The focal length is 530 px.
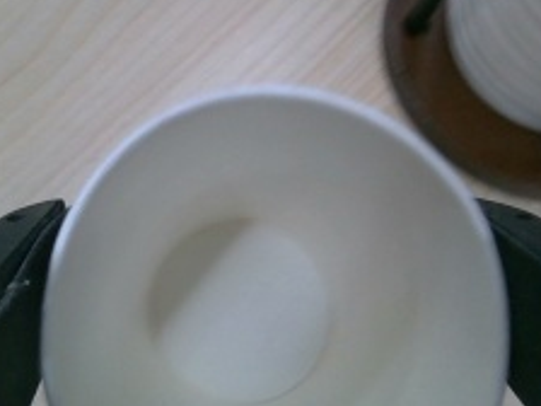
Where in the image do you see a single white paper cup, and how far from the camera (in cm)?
(274, 305), 15.1 cm

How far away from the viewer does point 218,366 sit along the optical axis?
0.481 feet

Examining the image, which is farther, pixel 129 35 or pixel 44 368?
pixel 129 35

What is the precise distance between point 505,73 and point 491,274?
9.2 cm

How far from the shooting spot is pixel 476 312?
8.8cm

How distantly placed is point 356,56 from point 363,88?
11 millimetres

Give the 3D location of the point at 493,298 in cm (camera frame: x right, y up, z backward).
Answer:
(3.4, -1.5, -8.5)

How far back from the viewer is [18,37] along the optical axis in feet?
0.545

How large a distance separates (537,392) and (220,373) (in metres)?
0.087

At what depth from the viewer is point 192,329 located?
0.149 meters

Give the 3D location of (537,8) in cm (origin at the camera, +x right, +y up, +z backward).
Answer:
(6.4, 4.7, -13.4)

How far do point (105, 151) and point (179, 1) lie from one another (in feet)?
0.191

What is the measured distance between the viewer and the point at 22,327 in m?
0.073

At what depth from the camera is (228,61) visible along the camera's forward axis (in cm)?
17.4

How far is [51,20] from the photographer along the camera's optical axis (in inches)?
6.64

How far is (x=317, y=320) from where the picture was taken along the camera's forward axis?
150 mm

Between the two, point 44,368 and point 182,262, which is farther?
point 182,262
